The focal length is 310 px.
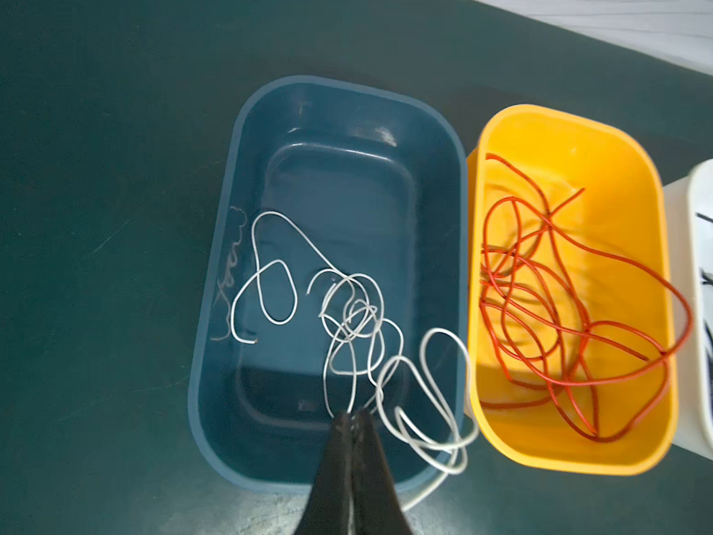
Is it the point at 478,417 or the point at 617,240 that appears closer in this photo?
the point at 478,417

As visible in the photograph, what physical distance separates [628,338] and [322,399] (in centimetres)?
25.4

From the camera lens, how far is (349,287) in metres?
0.261

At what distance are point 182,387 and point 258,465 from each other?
89 millimetres

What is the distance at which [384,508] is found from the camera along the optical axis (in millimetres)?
63

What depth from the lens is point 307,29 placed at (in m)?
0.292

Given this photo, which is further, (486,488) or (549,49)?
(549,49)

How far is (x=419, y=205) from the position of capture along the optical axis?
276 mm

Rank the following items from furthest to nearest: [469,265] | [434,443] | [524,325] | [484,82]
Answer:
[484,82]
[524,325]
[469,265]
[434,443]

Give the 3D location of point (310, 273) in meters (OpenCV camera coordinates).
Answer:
(-0.038, 0.004, 0.257)

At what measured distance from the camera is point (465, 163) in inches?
8.89

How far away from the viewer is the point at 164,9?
0.268 metres

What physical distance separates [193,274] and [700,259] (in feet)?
1.627

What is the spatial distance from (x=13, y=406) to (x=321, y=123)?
28.7 cm

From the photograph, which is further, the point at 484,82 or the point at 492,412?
the point at 484,82

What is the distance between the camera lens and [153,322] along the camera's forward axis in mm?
232

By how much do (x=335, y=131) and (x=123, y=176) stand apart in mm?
174

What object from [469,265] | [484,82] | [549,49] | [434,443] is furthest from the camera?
[549,49]

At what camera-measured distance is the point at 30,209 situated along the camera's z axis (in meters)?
0.226

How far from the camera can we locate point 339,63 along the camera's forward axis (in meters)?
0.293

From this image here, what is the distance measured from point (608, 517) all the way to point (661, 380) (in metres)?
0.129

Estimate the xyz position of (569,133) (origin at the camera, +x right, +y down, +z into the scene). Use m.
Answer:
(0.180, -0.107, 0.265)

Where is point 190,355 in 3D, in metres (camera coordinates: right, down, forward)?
(-0.125, 0.062, 0.234)
